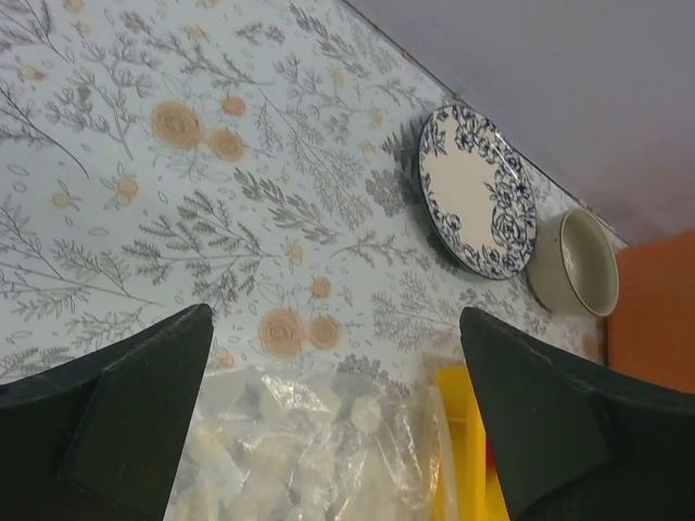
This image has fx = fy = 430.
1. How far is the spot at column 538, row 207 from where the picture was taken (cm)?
62.1
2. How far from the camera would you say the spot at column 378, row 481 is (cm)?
36.4
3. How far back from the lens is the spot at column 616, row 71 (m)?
0.500
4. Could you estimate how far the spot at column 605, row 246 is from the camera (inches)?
23.1
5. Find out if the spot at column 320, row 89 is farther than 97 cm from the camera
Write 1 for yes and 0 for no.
0
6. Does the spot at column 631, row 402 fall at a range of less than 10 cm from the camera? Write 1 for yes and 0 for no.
1
